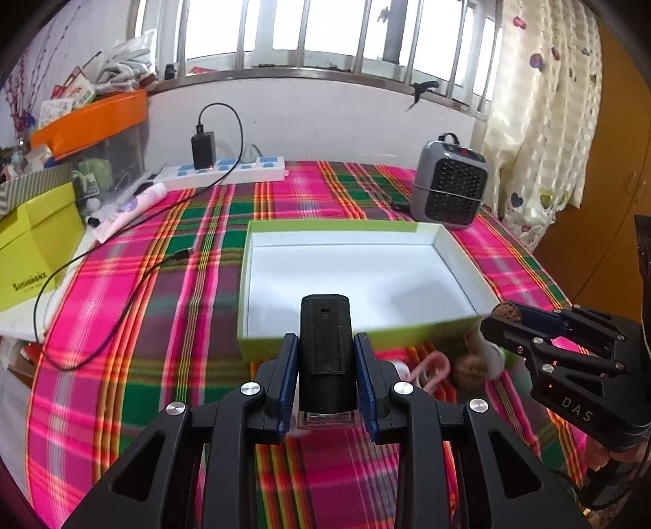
measured depth of the spot at pixel x=300, y=455 ... 13.4 centimeters.
the spot at pixel x=332, y=377 distance to camera ... 10.1 centimeters.
the spot at pixel x=321, y=464 depth (from camera) ... 13.0 centimeters.
